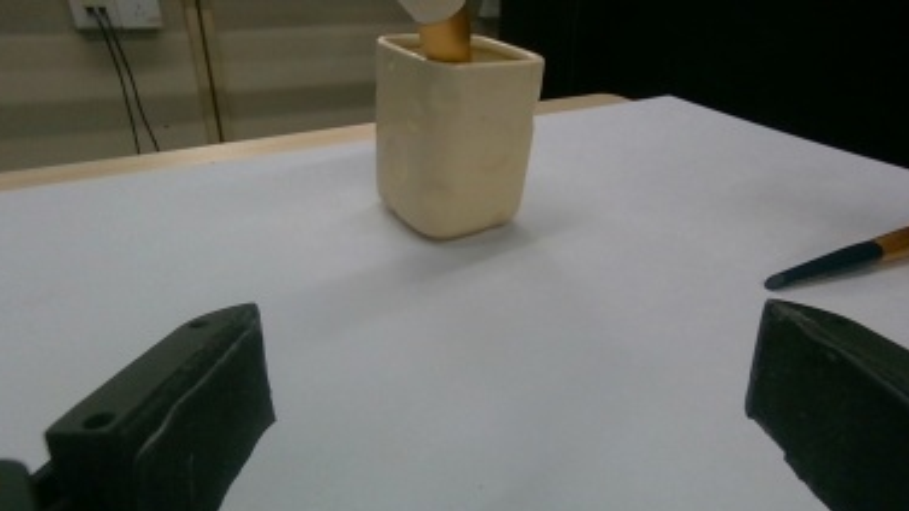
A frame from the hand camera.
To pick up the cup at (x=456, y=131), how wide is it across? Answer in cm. About 10 centimetres.
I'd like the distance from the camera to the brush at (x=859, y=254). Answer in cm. About 34 centimetres.
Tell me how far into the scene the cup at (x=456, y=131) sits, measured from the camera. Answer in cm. About 29 centimetres.
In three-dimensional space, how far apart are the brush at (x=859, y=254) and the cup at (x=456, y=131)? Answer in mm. About 280 millimetres.
